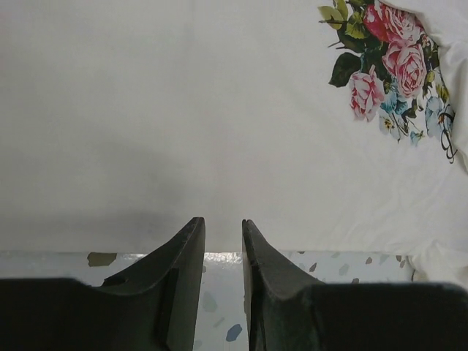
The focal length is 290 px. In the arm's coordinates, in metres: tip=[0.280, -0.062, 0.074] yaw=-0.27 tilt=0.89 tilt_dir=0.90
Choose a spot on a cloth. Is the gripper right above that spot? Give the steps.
Cloth: at (153, 115)
Spot straight below the gripper: (187, 207)
Offset right in the image ~ -0.024 m
Offset up in the image ~ 0.064 m
Image right, in the arm's axes = (cos(yaw), sin(yaw)) = (cos(-0.27), sin(-0.27)) = (0.964, -0.267)
Image up, in the arm's axes = (-sin(yaw), cos(yaw)) = (0.267, 0.964)
Move = offset right * image right + offset up * image up = -0.024 * (0.964, -0.267) + 0.064 * (0.267, 0.964) = (-0.006, 0.068) m
New position = tip + move = (0.280, -0.062) + (-0.006, 0.068) = (0.274, 0.006) m
Length of the move = sqrt((-0.006)**2 + 0.068**2) = 0.068 m
Lined up (within 0.02 m)? 0.068 >= 0.02, so no
